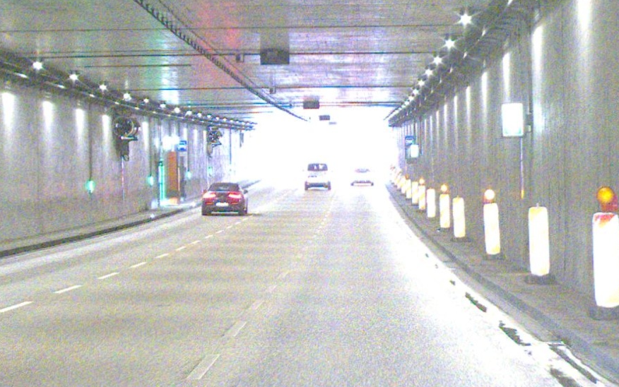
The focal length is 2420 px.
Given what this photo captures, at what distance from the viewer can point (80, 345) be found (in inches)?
951

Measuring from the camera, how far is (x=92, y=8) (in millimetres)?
47717

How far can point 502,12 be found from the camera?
48.7 meters

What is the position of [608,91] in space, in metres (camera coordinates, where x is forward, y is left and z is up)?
(32.08, -3.97, 1.35)

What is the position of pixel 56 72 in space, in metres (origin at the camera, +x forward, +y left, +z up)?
(71.34, 7.40, 3.52)

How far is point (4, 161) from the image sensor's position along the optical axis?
2406 inches

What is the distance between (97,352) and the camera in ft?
75.2

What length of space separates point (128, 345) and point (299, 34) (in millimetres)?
33088

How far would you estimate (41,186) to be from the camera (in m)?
68.0

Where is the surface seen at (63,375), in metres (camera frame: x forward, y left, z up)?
(20.08, 2.03, -1.49)

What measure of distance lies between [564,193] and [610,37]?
19.9ft

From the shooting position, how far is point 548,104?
144 feet

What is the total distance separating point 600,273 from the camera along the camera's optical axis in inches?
1305

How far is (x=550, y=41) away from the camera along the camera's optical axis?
42.3 meters
